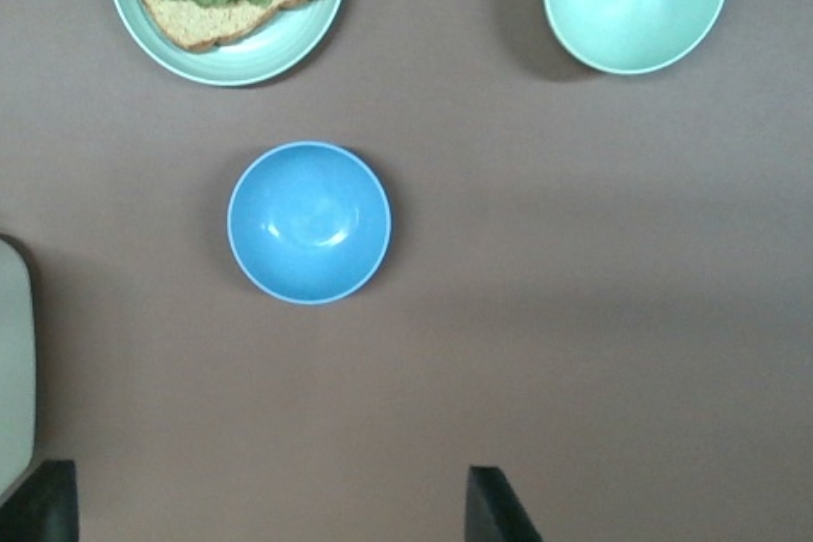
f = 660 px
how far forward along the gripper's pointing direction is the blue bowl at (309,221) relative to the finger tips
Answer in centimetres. 43.2 cm
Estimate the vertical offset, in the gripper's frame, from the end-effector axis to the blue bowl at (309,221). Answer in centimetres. up 5.2 cm
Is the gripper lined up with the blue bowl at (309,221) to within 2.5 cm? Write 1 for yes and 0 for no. 0
